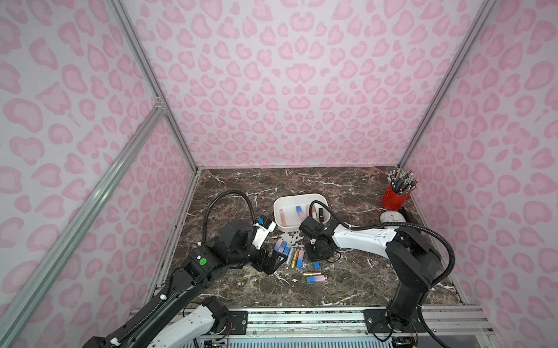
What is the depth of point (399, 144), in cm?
117.0
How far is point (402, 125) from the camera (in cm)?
107.9
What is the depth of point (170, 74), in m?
0.88
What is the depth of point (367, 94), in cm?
96.6
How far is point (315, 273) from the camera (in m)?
0.85
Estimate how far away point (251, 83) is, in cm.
92.3
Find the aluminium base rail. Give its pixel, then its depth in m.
(447, 322), 0.763 m
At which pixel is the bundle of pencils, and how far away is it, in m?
(404, 181), 0.922 m
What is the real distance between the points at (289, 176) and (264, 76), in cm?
51.1
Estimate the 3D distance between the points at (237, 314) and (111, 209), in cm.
55.4
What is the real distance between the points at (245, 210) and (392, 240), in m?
0.71
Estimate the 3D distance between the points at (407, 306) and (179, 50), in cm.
113.8
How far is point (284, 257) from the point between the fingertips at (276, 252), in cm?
5.2
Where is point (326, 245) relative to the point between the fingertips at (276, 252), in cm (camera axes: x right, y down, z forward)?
15.4, -3.3, -4.3
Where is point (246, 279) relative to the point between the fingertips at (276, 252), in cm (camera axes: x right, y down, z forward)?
-12.8, 15.3, 14.8
